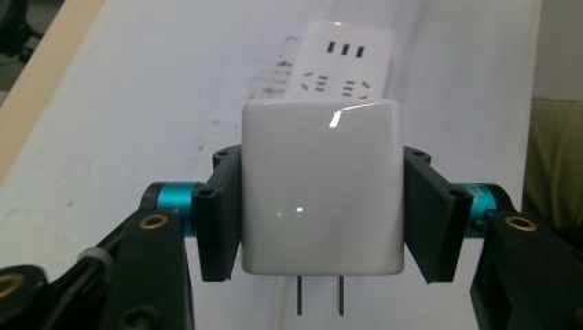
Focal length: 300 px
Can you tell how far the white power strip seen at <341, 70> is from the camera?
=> approx. 27.7 centimetres
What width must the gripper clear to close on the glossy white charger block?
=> approx. 4.8 centimetres
